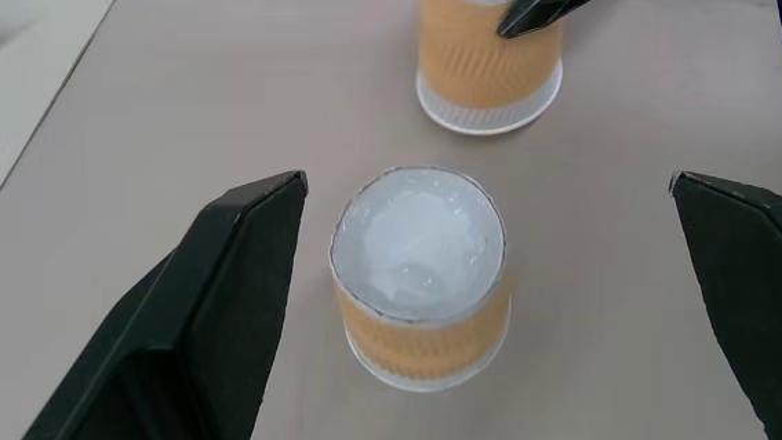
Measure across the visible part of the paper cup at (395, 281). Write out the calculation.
True span ≈ 4.9 cm
Endpoints: (335, 286), (504, 273)
Span in pixels = sqrt((504 - 335)^2 + (286 - 273)^2) = 169 px
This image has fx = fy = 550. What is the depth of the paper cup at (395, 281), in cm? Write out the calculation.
Distance = focal length * true span / span in pixels = 550 * 4.9 / 169 = 15.9 cm
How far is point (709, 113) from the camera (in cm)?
27.9
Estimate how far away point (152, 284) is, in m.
0.07
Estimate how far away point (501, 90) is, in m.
0.25
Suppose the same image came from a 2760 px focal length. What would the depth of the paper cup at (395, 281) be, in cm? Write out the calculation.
Distance = focal length * true span / span in pixels = 2760 * 4.9 / 169 = 80.0 cm
